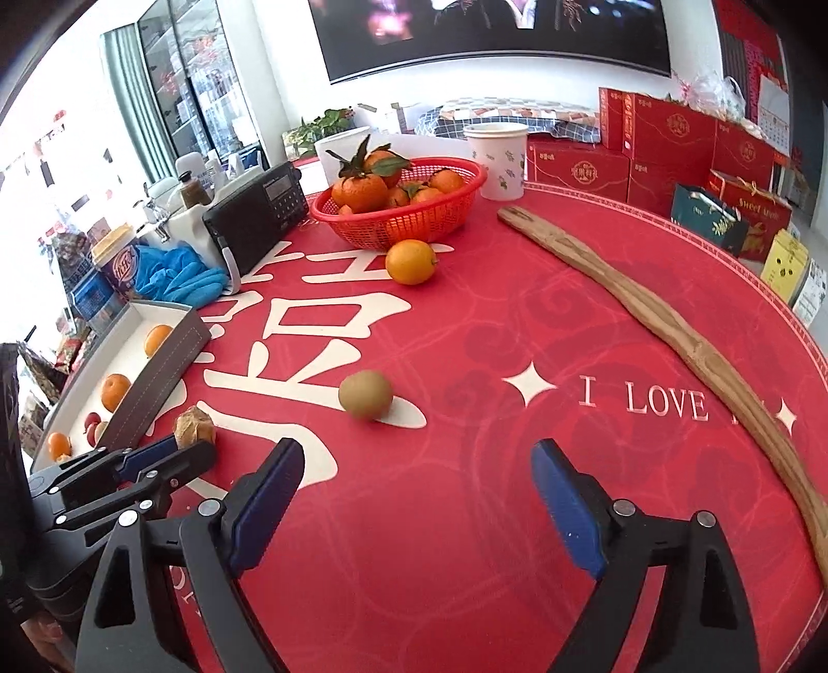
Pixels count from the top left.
1. A guess about which side of the small round tan fruit at [366, 393] the long wooden stick at [645, 307] is on turned out correct. Which side was guessed, left or right?
right
2. To correct an aim that landed on the paper cup at [498, 143] when the small round tan fruit at [366, 393] was the target, which way in the image should it move, left or right?
left
3. From the camera's view, to catch the orange at [412, 260] before it topples sideways into the long wooden stick at [645, 307], put the support on its left or right side?
right
4. Taking the top-left corner as the origin, which would have the maximum y pixel coordinate, the orange at [412, 260] or the paper cup at [498, 143]?
the orange
5. Sorting items by how far they are from the camera, farthest first, does the long wooden stick at [645, 307] come after the paper cup at [498, 143]?
yes
6. If the paper cup at [498, 143] and the long wooden stick at [645, 307] were towed in a line straight toward the camera, would the long wooden stick at [645, 307] be in front?
yes
